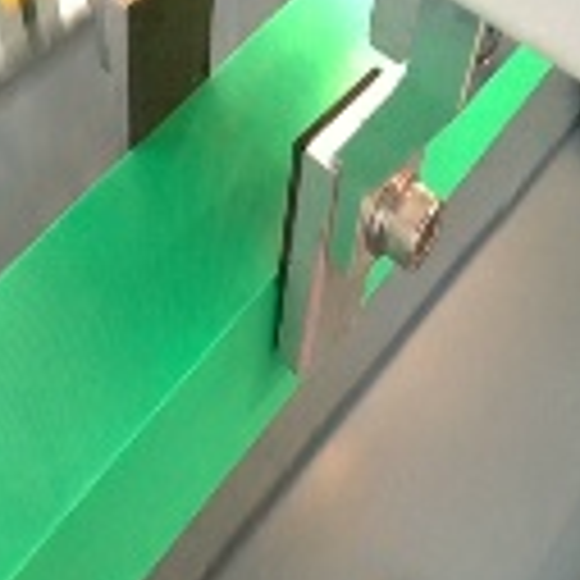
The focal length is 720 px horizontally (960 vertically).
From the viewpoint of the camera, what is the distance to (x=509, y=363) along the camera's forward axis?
449mm

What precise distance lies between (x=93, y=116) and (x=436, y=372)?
22.9 cm

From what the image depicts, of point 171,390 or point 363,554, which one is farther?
point 363,554

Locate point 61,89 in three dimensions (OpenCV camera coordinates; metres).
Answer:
(-0.108, -0.071, 0.335)

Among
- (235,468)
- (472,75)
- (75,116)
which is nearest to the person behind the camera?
(472,75)

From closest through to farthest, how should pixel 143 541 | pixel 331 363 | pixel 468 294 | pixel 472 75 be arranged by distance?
1. pixel 472 75
2. pixel 143 541
3. pixel 331 363
4. pixel 468 294

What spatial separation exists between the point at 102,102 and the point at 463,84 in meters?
0.265

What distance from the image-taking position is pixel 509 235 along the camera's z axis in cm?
50.6

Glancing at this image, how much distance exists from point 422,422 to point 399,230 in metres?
0.309

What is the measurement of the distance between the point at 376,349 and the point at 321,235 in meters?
0.313

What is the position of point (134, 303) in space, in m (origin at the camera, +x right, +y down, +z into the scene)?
(-0.030, 0.002, 0.135)

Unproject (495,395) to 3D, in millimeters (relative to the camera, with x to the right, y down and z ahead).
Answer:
(119, 47, 436)

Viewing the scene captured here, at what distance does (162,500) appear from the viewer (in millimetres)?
139

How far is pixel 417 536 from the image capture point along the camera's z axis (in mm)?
383

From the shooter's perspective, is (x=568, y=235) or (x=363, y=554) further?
(x=568, y=235)

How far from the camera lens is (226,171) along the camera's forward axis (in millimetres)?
153

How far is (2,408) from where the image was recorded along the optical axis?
121mm

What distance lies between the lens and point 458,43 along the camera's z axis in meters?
0.111

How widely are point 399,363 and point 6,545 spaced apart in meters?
0.352

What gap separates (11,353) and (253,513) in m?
0.267

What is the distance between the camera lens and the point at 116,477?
0.396 feet

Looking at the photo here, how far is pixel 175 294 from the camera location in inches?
5.37

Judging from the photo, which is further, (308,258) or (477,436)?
(477,436)
